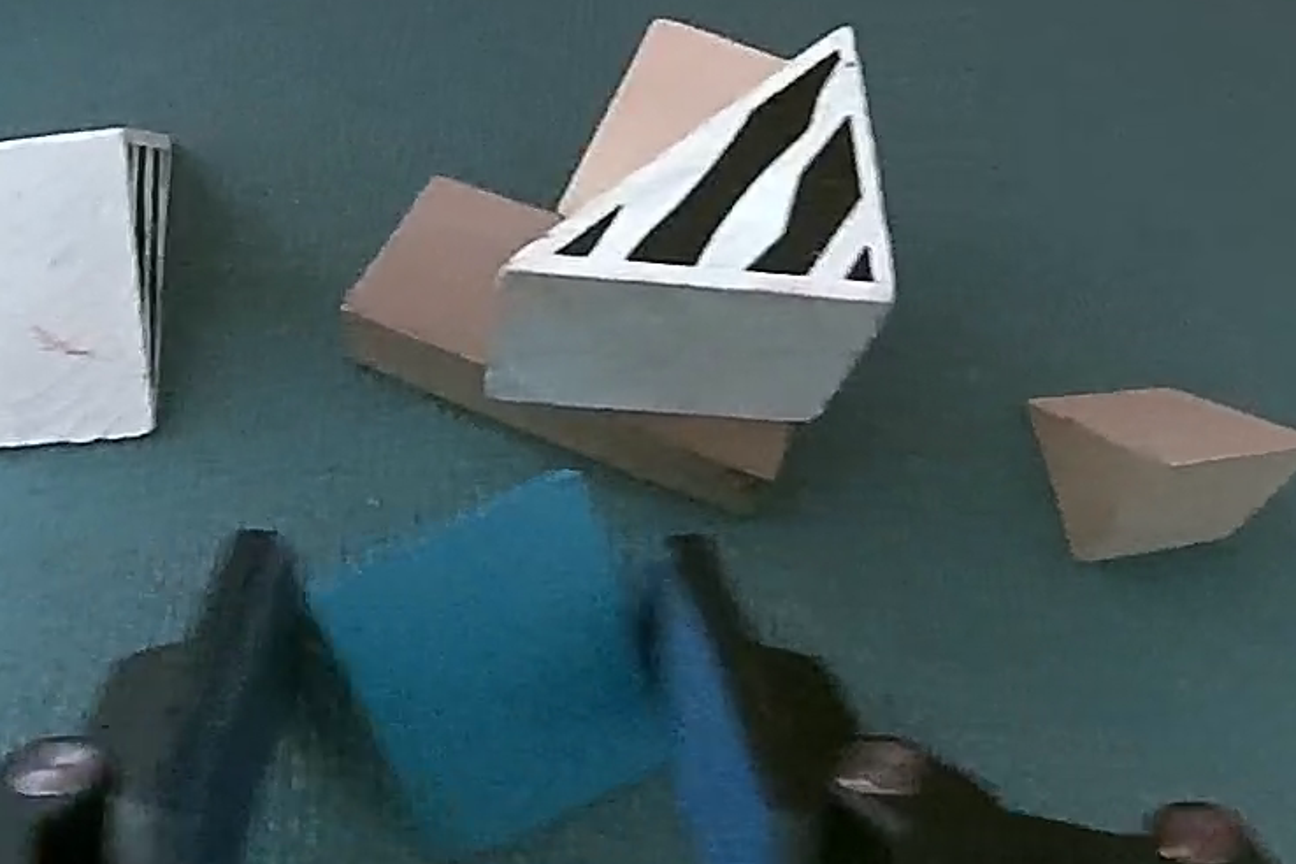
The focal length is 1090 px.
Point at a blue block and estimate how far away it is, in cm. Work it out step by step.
Pixel: (489, 652)
Endpoints: (373, 729), (631, 611)
Span in the image = √((631 - 373)² + (729 - 611)²) = 284 px
Actual span ≈ 3.2 cm
Depth = focal length × actual span / span in the image = 1090 × 3.2 / 284 = 12.3 cm
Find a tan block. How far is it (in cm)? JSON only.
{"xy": [420, 309], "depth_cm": 15.9}
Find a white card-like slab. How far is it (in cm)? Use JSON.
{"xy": [39, 230], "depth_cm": 15.6}
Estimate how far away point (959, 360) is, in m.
0.176
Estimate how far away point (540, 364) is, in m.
0.136
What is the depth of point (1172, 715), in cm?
13.3
